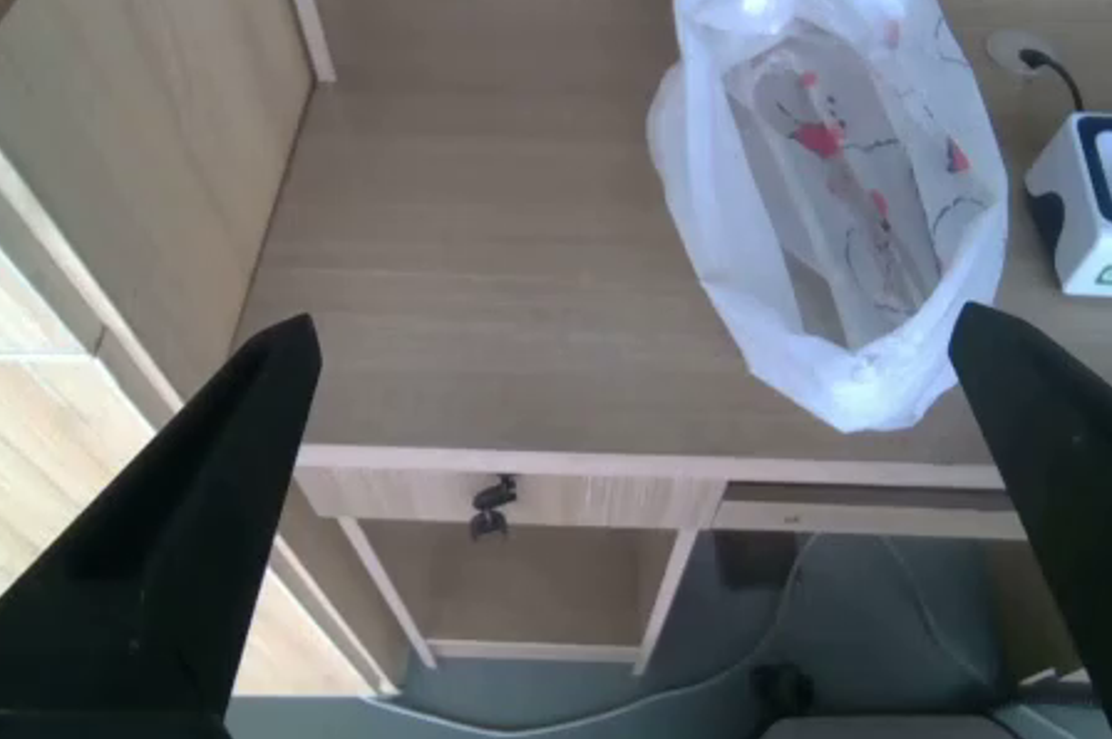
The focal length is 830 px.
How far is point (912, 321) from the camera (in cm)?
38.9
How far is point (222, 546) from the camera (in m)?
0.095
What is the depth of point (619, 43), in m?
0.689
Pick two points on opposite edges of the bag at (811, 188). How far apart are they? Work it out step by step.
True size ≈ 18.8 cm
Opposite edges: (681, 234), (988, 127)
Size in pixels = √((988 − 681)² + (234 − 127)²) = 325 px
